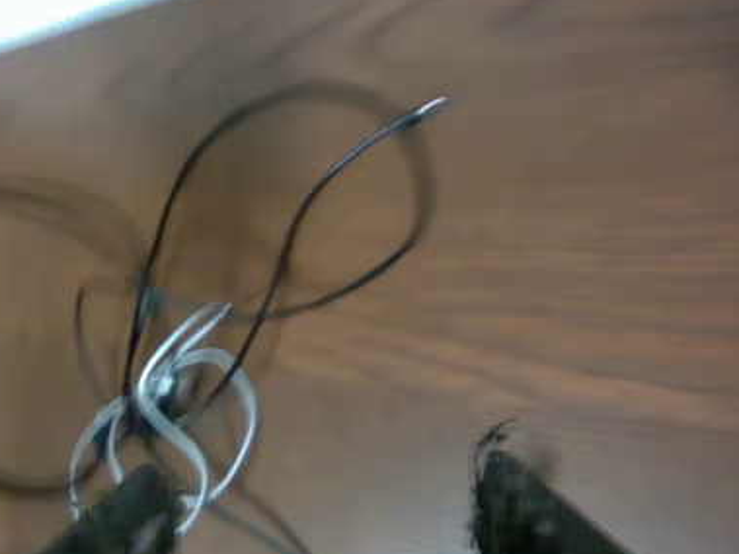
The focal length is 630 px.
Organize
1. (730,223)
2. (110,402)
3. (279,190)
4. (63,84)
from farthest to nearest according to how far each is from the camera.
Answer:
1. (63,84)
2. (110,402)
3. (279,190)
4. (730,223)

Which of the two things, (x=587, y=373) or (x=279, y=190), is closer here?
(x=587, y=373)

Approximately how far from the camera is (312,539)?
1.309ft

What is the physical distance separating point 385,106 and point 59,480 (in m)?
0.41

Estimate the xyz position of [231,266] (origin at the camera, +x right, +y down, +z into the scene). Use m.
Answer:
(-0.108, -0.008, 0.485)

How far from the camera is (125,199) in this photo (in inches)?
22.19

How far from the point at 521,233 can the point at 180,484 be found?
0.30 metres

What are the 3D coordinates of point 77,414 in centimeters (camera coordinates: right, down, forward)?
(-25.7, 12.1, 52.9)

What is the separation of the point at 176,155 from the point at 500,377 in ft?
1.12

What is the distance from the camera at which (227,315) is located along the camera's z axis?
0.47 m

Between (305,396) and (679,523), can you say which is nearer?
(679,523)

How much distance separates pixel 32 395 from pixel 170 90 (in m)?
0.31

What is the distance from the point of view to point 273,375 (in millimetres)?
442

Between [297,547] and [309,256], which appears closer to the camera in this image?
[297,547]

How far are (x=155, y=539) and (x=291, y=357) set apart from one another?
349 millimetres

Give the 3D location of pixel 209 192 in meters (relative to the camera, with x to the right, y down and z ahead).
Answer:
(-0.133, -0.070, 0.514)

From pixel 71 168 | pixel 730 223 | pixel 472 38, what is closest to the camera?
pixel 730 223

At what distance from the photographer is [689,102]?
360mm

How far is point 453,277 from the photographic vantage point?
0.40 metres

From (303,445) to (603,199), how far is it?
9.39 inches

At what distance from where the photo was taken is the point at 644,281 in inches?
13.67

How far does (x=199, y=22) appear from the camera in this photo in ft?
1.88

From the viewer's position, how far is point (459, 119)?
42.3cm
